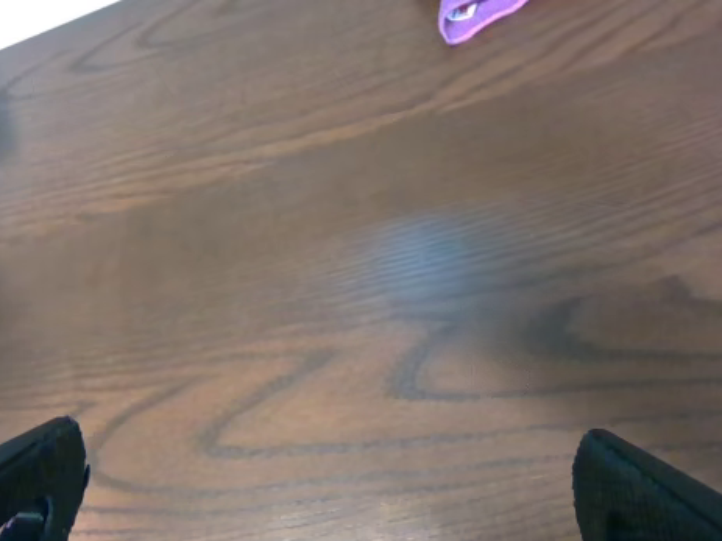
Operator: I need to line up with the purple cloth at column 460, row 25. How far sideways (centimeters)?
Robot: Right: 11.2 cm.
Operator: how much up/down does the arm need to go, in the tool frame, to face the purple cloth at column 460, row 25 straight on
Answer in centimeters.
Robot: Up: 8.9 cm.
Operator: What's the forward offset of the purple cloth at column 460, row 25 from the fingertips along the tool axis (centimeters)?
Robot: 41.1 cm.
